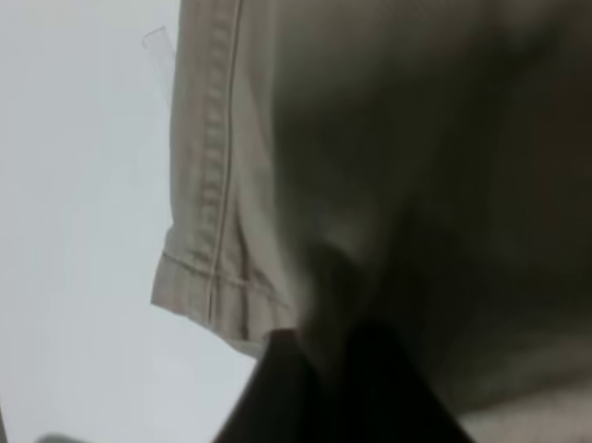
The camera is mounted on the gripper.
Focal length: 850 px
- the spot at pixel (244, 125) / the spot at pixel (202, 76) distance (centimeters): 2.1
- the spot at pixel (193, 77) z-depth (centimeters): 26.1
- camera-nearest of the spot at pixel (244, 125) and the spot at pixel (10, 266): spot at pixel (244, 125)
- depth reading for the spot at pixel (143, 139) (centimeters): 28.8
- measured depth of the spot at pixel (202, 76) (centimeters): 25.9
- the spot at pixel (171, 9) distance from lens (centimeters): 26.2
